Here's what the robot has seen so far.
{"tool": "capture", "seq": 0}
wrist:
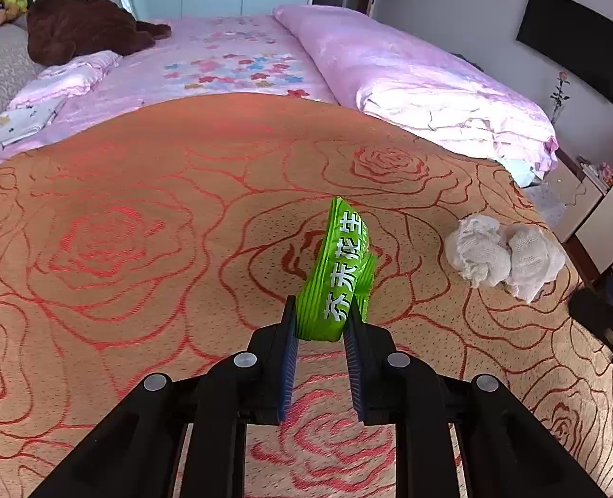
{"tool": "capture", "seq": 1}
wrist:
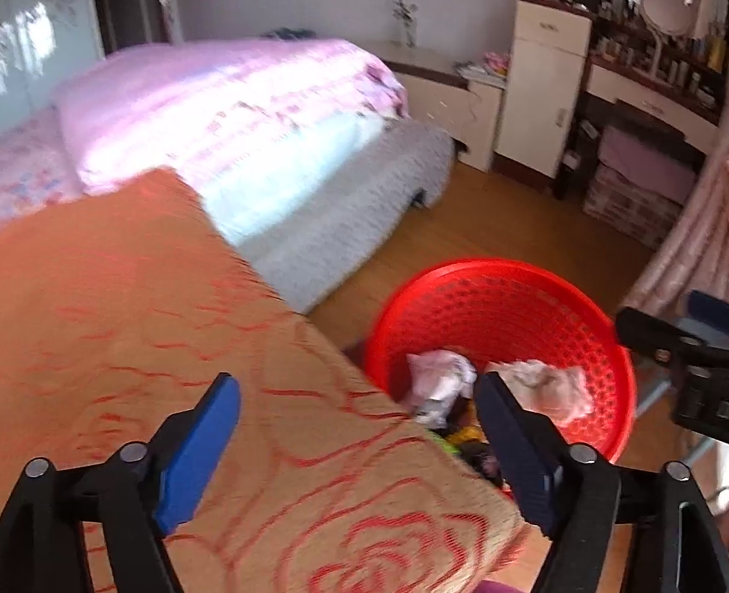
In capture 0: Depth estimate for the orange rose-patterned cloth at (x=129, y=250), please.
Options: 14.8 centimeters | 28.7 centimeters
14.8 centimeters
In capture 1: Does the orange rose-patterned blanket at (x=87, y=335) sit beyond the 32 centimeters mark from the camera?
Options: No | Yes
No
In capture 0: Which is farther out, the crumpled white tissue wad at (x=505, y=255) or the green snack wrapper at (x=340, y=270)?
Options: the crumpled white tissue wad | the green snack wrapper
the crumpled white tissue wad
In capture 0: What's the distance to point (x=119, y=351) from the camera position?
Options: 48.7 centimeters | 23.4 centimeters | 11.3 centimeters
11.3 centimeters
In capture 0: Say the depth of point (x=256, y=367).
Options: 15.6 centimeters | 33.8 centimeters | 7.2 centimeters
7.2 centimeters
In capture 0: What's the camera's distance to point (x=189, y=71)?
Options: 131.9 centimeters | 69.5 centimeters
69.5 centimeters
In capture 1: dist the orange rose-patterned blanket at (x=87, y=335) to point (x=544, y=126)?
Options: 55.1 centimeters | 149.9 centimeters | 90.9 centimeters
149.9 centimeters
